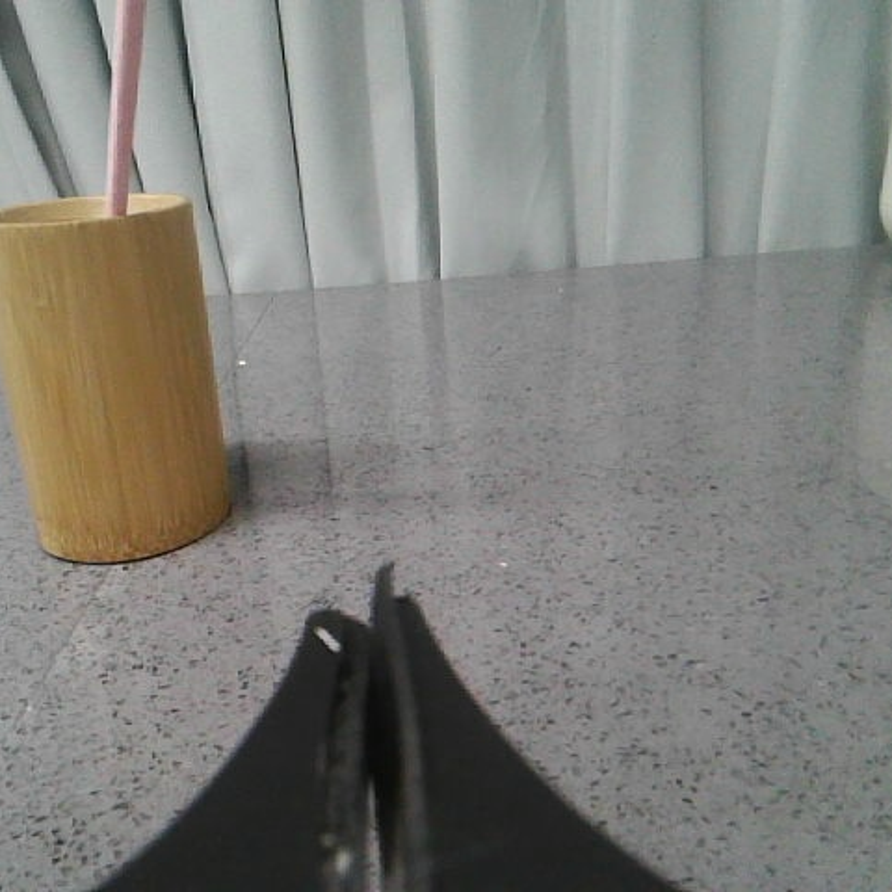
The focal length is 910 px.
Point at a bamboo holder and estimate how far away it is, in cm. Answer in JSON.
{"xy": [108, 378], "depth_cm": 32.7}
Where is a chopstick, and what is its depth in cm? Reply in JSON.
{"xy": [123, 104], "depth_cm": 29.2}
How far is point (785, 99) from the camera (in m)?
0.683
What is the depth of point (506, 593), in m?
0.310
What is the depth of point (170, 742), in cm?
25.6
